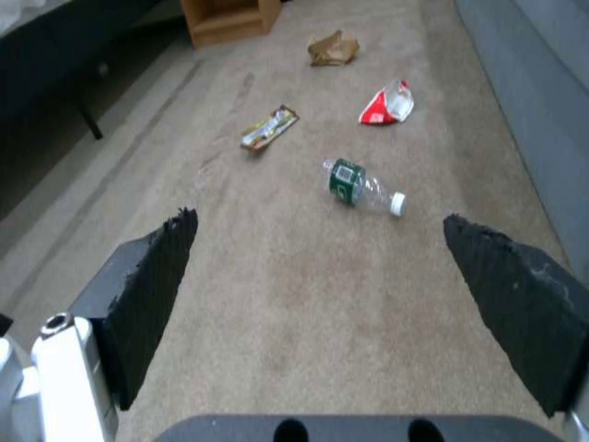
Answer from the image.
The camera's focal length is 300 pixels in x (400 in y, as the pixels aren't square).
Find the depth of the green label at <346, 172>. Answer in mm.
589 mm
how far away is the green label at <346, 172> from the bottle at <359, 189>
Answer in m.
0.034 m
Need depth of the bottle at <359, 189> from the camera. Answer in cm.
58.3 cm
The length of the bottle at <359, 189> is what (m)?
0.174 m
